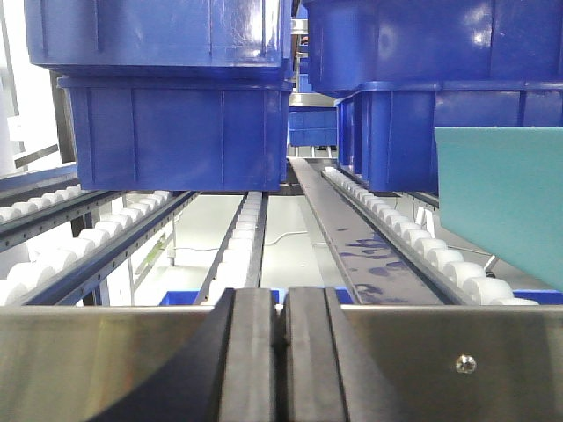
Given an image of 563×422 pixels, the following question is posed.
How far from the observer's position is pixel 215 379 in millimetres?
75

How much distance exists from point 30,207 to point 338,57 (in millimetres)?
558

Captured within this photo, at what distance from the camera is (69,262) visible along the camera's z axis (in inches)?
15.21

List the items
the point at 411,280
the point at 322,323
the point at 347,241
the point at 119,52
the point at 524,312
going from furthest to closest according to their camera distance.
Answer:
the point at 119,52, the point at 347,241, the point at 411,280, the point at 524,312, the point at 322,323

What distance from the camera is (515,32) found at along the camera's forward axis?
0.700 m

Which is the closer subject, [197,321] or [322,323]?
[322,323]

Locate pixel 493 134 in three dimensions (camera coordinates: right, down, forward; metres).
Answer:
(0.180, -0.046, 0.355)

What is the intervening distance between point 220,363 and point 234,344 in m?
0.010

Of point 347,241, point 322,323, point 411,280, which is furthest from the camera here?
point 347,241

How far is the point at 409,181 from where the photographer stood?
0.676 m

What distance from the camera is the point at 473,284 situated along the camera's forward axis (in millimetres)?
291

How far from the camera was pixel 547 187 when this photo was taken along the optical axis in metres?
0.296

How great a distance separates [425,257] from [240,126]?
0.377 meters

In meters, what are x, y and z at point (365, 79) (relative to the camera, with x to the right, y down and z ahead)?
(0.157, -0.187, 0.726)

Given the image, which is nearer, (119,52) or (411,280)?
(411,280)

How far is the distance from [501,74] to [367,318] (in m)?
0.667

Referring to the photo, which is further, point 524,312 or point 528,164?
point 528,164

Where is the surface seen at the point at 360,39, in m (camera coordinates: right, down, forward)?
(0.145, -0.250, 0.716)

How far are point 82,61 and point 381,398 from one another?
23.72 inches

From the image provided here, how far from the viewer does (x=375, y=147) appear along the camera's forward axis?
2.241ft

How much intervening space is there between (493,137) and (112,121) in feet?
1.710

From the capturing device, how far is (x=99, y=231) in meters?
0.480

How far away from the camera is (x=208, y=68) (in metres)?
0.569
